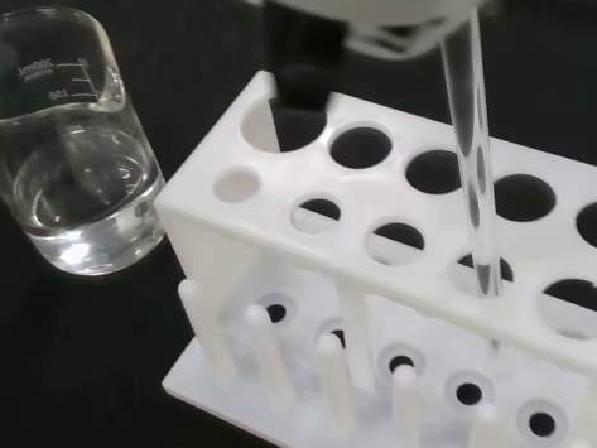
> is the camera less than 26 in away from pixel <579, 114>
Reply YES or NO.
YES
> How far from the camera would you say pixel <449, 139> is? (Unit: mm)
About 260 mm
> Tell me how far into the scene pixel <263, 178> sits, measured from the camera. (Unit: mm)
About 261 mm
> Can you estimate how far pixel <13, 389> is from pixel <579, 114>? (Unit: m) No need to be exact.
About 0.29 m
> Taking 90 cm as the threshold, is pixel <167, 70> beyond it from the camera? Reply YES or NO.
NO
